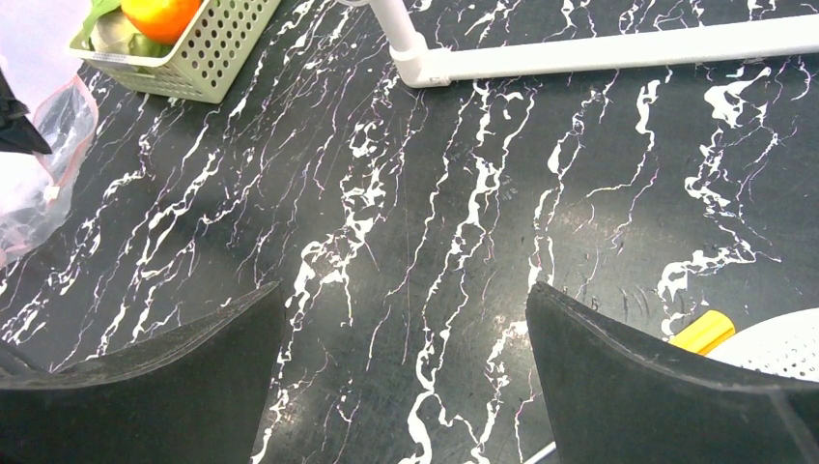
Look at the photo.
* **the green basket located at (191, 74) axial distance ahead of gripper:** 358 mm.
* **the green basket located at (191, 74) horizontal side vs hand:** Left.
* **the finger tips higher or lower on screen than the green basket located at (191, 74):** Lower.
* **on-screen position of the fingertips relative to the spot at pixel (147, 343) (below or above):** Above.
